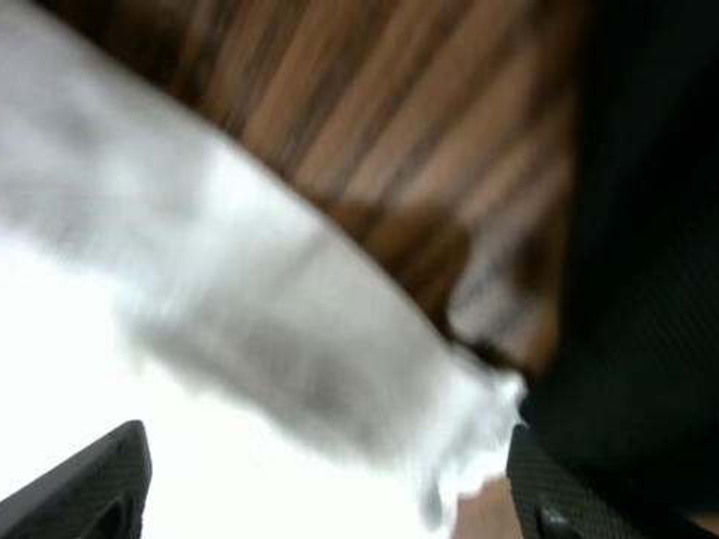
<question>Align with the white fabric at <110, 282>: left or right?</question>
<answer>For the white fabric at <110, 282>, it's left.</answer>
